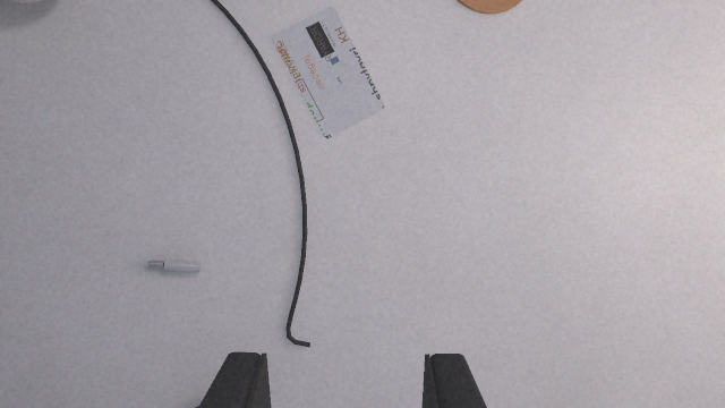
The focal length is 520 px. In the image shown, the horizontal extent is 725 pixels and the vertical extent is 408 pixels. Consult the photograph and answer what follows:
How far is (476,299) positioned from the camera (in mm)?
433

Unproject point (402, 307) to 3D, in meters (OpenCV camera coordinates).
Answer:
(0.032, 0.083, 0.417)

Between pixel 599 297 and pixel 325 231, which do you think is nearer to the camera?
pixel 325 231

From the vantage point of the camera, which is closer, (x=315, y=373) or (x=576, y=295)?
(x=315, y=373)

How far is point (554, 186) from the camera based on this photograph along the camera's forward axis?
447 millimetres

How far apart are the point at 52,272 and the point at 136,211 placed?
0.067 m

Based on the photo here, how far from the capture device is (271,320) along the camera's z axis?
39.1 cm

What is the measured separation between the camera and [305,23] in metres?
0.387

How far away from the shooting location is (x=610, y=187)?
0.460 m

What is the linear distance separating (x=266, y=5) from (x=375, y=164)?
0.142 metres

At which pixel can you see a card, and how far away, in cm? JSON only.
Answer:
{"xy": [329, 71], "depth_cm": 39.3}

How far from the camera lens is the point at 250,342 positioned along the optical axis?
15.28 inches

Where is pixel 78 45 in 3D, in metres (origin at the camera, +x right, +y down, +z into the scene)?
(-0.192, -0.107, 0.351)

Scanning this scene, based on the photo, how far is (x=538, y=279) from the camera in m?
0.447

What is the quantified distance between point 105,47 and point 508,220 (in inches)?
13.04

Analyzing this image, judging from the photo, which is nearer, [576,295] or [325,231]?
[325,231]

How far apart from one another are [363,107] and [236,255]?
14.7 cm

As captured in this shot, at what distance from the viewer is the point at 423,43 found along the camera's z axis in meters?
0.412
